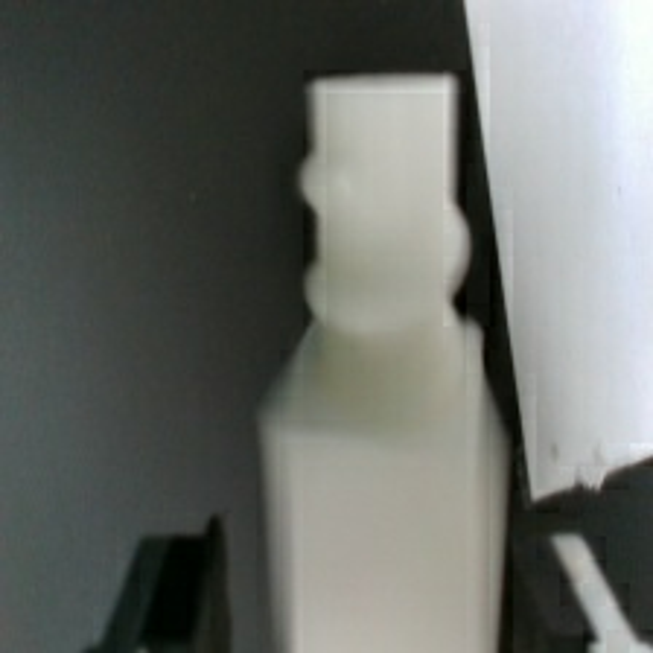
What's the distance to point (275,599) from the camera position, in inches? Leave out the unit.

4.4

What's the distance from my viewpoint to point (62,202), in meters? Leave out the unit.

0.102

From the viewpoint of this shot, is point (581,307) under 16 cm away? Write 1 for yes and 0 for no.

1

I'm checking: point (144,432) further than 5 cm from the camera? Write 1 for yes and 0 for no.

1

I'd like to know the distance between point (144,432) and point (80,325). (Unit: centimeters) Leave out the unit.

2.0

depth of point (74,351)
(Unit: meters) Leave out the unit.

0.108

